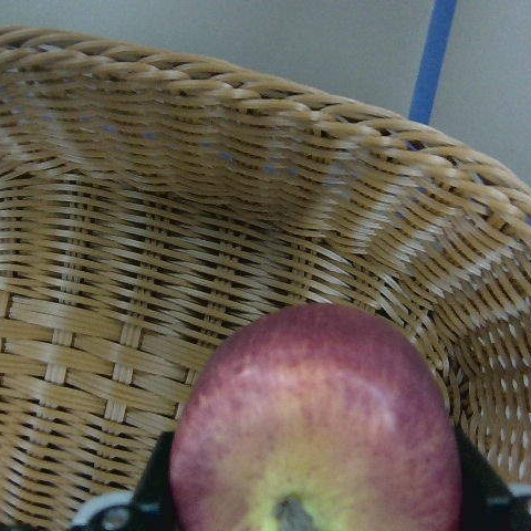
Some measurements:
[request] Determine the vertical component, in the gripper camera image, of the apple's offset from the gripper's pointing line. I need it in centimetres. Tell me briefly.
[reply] The apple is 2.2cm up.
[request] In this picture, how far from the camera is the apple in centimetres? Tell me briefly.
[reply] Looks like 12.4cm.
